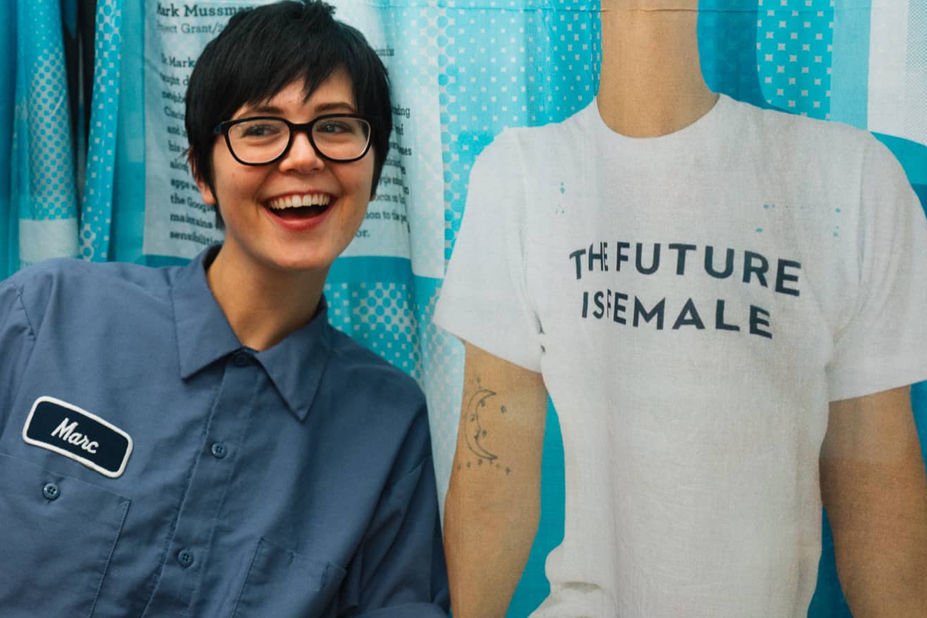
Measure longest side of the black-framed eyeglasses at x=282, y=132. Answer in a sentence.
Based on the photo, the length of the black-framed eyeglasses at x=282, y=132 is estimated at 0.13m.
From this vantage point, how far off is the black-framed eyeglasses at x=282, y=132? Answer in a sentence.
Looking through the camera, the black-framed eyeglasses at x=282, y=132 is about 1.20m away.
